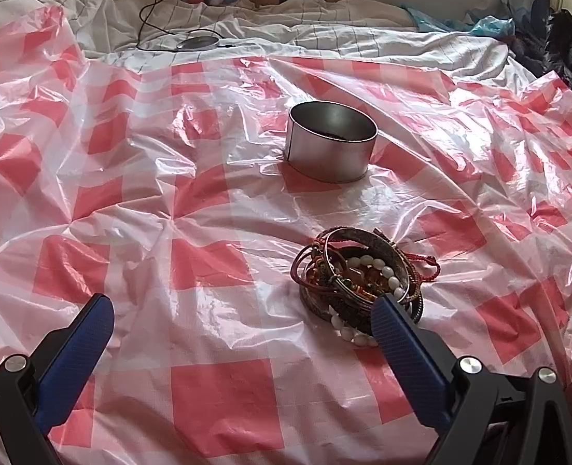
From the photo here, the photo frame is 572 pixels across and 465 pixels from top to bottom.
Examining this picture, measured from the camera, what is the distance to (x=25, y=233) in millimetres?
209

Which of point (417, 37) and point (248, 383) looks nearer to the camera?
point (248, 383)

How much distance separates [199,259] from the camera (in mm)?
223

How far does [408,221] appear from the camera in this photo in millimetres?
288

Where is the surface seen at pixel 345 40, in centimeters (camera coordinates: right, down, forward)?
(17.4, -49.6, 72.3)

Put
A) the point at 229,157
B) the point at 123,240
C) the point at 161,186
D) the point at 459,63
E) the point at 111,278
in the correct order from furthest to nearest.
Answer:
the point at 459,63
the point at 229,157
the point at 161,186
the point at 123,240
the point at 111,278

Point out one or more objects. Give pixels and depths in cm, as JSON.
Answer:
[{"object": "round metal tin", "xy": [332, 140], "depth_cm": 29.1}, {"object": "red-and-white checked plastic sheet", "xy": [160, 202], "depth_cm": 27.9}]

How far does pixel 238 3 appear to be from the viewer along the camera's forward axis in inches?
32.37

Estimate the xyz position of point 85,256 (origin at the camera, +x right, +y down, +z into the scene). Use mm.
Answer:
(-150, 21, 207)

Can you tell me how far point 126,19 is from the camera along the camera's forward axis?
62.0 centimetres

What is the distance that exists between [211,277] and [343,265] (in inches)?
3.59

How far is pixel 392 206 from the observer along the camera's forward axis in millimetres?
303

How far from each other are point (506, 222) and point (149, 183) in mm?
394

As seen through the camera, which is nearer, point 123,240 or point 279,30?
point 123,240

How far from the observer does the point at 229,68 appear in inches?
19.42

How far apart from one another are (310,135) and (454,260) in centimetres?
17.8

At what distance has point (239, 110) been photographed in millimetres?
383

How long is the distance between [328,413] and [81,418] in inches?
5.44
